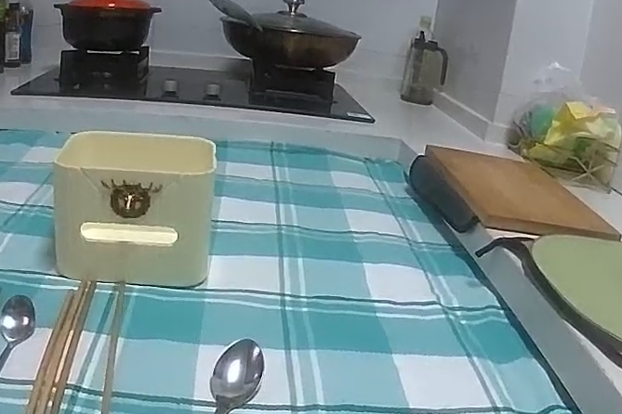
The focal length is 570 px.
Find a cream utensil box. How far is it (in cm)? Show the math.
Position in the image: (132, 200)
Opposite edges: (54, 203), (211, 213)
Size in the image = √((211 - 54)² + (213 - 203)²) = 157 px
Real size ≈ 15.5 cm
Distance = focal length · real size / size in the image = 570 · 15.5 / 157 = 56.3 cm
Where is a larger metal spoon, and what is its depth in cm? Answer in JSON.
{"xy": [240, 368], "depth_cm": 44.4}
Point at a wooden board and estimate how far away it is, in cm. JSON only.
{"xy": [509, 191], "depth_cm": 75.4}
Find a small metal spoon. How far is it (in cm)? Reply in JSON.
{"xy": [19, 317], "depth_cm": 46.5}
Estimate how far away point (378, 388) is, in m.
0.467
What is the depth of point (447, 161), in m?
0.848
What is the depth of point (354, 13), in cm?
145.9
